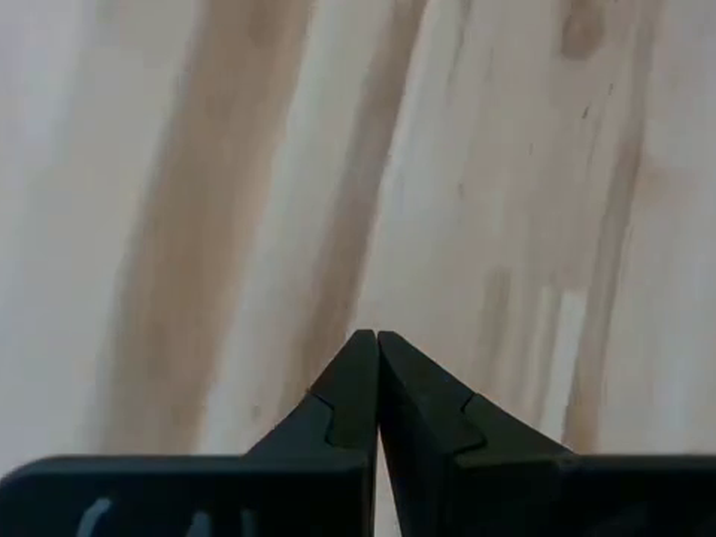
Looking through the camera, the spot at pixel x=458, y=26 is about 20.1 centimetres away.
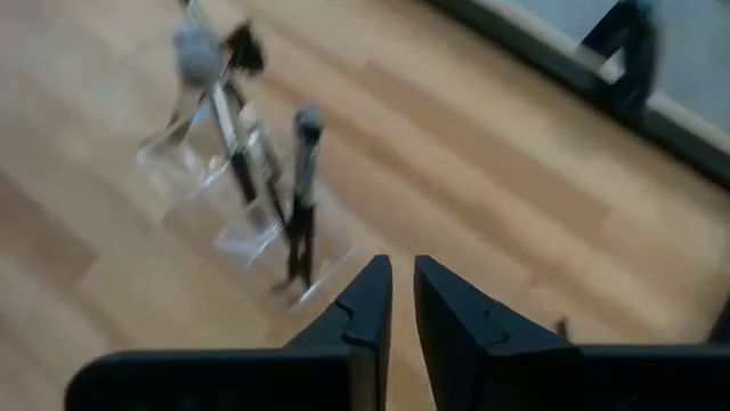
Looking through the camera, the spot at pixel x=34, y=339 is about 26.4 centimetres away.
